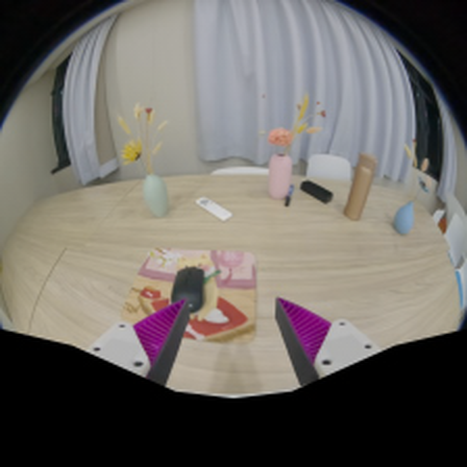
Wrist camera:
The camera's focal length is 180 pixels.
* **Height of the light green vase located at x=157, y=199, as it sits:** 0.130 meters.
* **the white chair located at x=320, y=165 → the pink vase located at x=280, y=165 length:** 0.686 meters.
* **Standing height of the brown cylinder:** 0.202 meters.
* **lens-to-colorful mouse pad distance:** 0.355 meters.
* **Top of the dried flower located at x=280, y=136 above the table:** 0.230 meters.
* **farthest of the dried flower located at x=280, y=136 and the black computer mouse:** The dried flower.
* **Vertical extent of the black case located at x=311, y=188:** 0.034 meters.
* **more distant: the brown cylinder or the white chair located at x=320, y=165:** The white chair.
